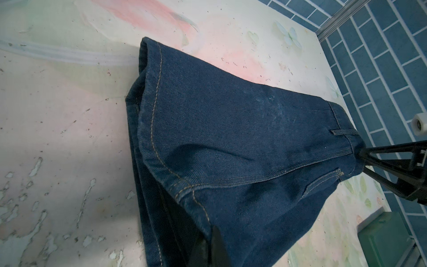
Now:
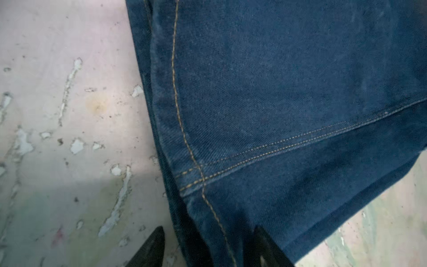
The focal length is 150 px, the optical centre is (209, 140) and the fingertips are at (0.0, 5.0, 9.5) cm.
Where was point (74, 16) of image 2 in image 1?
[93, 152]
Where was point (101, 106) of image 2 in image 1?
[105, 209]
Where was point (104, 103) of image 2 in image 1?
[108, 207]
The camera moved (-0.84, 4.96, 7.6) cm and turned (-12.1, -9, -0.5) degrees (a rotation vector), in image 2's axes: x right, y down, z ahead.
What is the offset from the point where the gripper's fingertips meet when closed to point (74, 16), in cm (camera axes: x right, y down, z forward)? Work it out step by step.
Same point in image 1: (93, 152)
Lens distortion: small, but non-square pixels can throw off triangulation
Depth ~ 9.6 cm
Right of the camera ~ -8.7 cm
Down from the camera ~ -7.5 cm
Offset = (right, down, depth) - fingertips = (-8.7, -7.5, 9.6) - (0.0, 5.0, 9.5) = (-8.7, -12.5, 0.1) cm
Is that point where the fingertips would close? no
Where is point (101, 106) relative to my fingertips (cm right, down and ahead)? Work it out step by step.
Same point in image 1: (105, 209)
Lens distortion: small, but non-square pixels can throw off triangulation
Depth ~ 9.5 cm
Right of the camera ~ -6.9 cm
Down from the camera ~ -2.0 cm
Offset = (right, down, depth) - fingertips = (-6.9, -2.0, 9.5) - (0.0, 5.0, 9.5) = (-6.9, -7.0, 0.0) cm
Is that point where the fingertips would close? no
